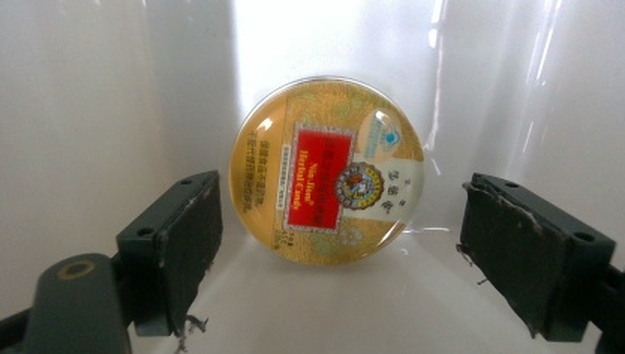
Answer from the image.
**Is the spot at (595, 246) less than 2 inches out from the lens? Answer yes or no.**
no

**Say the depth of the spot at (484, 239). I need it in inches.**
3.6

**how far away is the spot at (54, 188) from the camera in this shot
I need it in inches.**
5.8

**What's the range from the camera to the spot at (222, 56) (inches)?**
5.4

**Can you tell how far the spot at (273, 45) is from the camera (inches)?**
5.4

